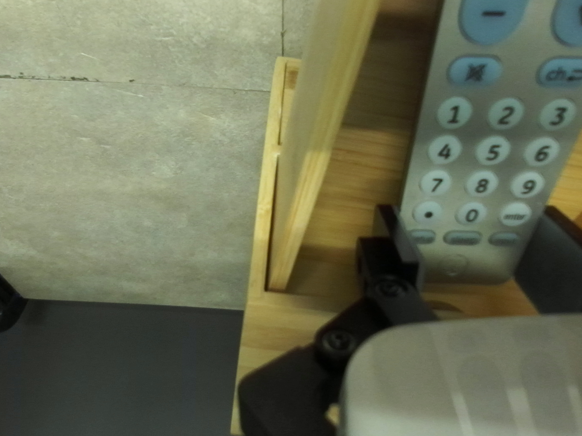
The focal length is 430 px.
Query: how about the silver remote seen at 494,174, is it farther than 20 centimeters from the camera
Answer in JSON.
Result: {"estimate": false}
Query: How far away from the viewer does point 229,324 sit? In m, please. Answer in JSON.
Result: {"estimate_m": 0.519}
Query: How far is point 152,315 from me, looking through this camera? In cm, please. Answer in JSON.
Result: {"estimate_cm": 52.2}
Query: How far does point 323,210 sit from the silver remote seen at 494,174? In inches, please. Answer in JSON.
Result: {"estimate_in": 2.8}
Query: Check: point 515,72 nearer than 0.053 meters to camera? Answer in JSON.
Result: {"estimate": false}
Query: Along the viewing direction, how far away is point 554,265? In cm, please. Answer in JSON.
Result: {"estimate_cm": 13.9}
